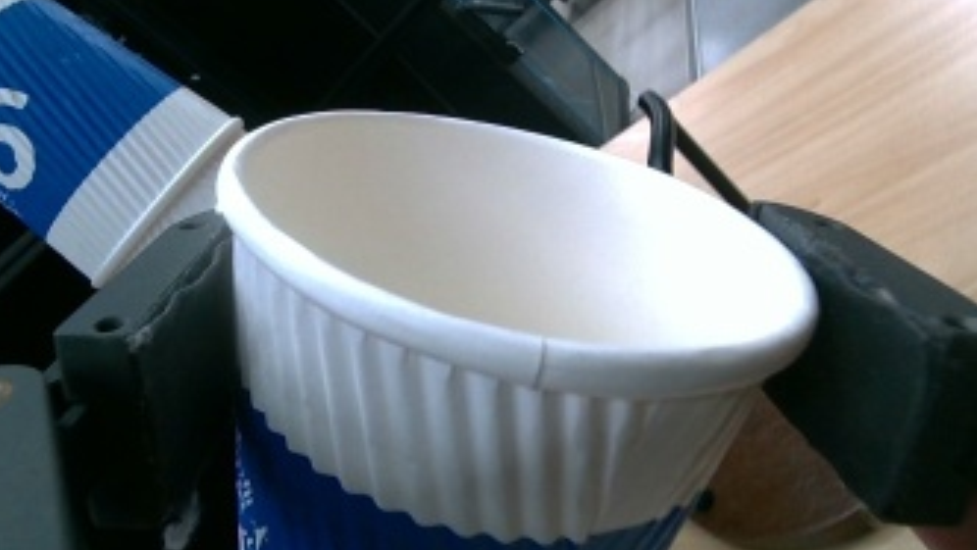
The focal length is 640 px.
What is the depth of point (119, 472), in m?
0.066
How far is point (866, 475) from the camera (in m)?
0.070
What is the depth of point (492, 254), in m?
0.110
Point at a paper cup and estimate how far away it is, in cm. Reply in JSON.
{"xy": [410, 269], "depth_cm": 10.8}
